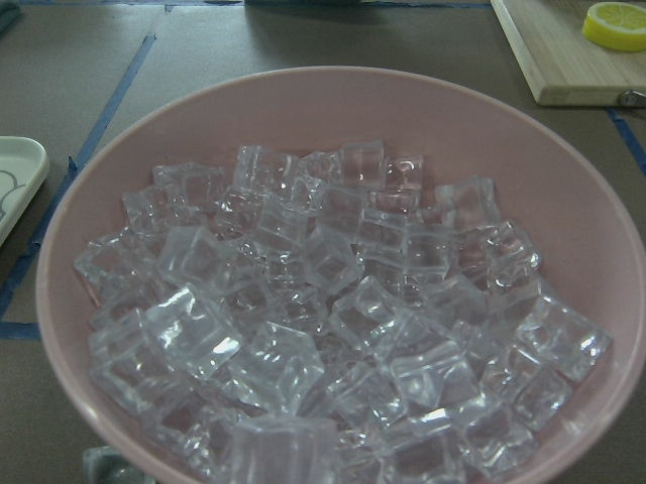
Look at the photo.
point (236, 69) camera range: 41.6 cm
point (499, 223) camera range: 21.5 cm
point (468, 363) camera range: 16.6 cm
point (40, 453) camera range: 20.8 cm
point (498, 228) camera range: 21.3 cm
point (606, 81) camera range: 36.6 cm
